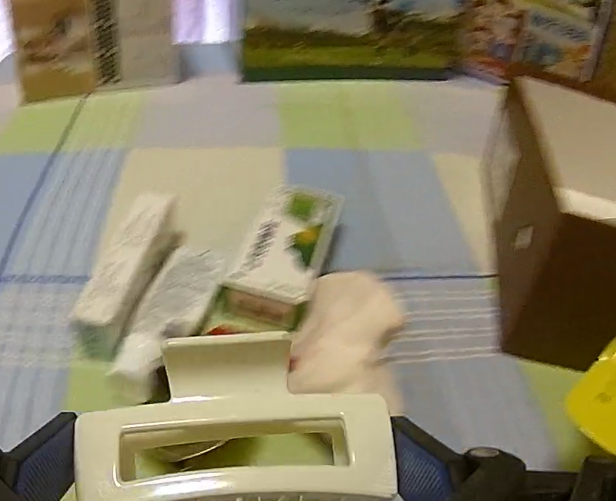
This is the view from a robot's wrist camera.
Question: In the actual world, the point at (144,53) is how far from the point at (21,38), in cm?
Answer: Roughly 14 cm in a straight line.

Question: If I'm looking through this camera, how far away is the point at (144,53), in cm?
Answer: It's 57 cm away.

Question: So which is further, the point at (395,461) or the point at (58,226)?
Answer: The point at (58,226) lies farther out.

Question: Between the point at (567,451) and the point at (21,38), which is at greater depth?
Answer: I think the point at (21,38).

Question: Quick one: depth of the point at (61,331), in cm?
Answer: That's 33 cm.

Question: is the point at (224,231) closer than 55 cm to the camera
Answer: yes

